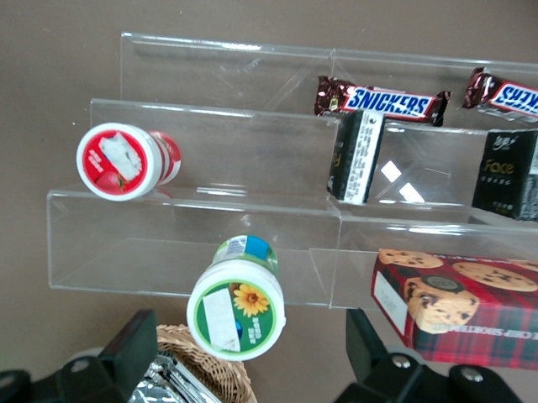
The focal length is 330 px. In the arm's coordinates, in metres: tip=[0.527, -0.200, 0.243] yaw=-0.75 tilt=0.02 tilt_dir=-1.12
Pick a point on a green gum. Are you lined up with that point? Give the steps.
Green gum: at (238, 314)
Where the gripper would land: (254, 293)
Gap right in the image ~ -0.008 m
Gap up in the image ~ -0.012 m
Image right, in the arm's axes = (cos(yaw), sin(yaw)) = (cos(-0.75), sin(-0.75)) = (0.732, -0.682)
Image up, in the arm's axes = (-sin(yaw), cos(yaw)) = (0.682, 0.732)
Move = gap right * image right + gap up * image up = -0.008 * (0.732, -0.682) + (-0.012) * (0.682, 0.732) = (-0.014, -0.003) m
Goal = tip + move = (0.527, -0.200) + (-0.014, -0.003) = (0.513, -0.203) m
Length of the move = sqrt((-0.014)**2 + (-0.003)**2) = 0.014 m
Lined up (within 0.02 m)? 0.014 < 0.02, so yes
